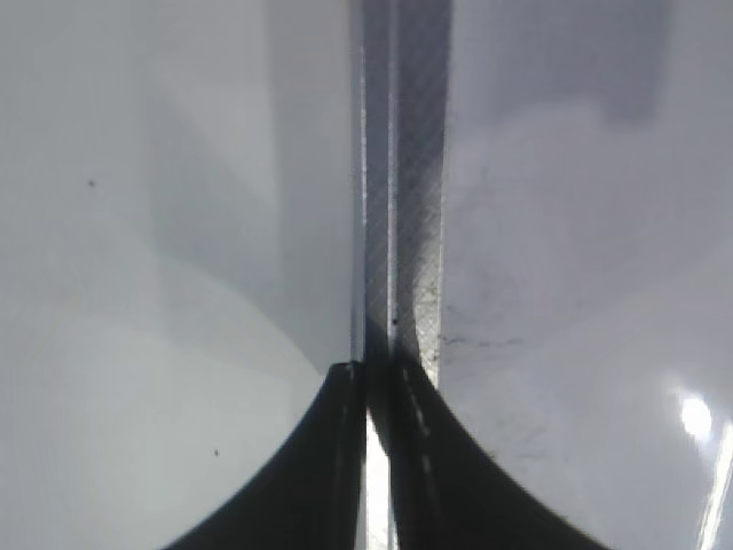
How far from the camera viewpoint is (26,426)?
122mm

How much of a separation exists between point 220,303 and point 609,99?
89 millimetres

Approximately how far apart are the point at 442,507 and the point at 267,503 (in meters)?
0.021

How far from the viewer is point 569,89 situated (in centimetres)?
11.0

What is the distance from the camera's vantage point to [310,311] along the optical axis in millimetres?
121

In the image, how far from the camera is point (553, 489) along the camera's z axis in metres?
0.138

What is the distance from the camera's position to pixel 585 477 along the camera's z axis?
13.8 cm

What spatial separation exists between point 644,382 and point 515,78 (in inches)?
3.02

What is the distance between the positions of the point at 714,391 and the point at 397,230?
8.7cm

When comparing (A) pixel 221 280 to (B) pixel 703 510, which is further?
(B) pixel 703 510

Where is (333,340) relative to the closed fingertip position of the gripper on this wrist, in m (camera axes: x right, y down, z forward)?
(-0.010, -0.017, 0.004)

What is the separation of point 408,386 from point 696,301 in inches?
2.85

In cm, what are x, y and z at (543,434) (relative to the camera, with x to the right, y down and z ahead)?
(4.1, 4.2, 13.3)

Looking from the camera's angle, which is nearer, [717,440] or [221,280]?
[221,280]

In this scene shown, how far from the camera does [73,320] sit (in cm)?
11.6

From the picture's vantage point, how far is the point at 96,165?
107 mm

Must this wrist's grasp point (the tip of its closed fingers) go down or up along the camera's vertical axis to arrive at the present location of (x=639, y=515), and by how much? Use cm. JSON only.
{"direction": "down", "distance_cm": 3.0}

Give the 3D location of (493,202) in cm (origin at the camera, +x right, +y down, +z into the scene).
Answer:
(2.6, -1.1, 11.5)

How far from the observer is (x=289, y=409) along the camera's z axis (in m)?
0.128

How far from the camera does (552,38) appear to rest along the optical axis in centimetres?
10.7

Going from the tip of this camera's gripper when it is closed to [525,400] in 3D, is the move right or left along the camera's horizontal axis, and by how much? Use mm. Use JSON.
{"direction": "right", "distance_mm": 34}

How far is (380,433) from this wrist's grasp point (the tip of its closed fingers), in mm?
9

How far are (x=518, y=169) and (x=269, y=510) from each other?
0.079m

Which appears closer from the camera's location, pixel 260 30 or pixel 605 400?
pixel 260 30

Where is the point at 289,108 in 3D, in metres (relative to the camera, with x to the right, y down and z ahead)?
(-0.015, -0.028, 0.107)
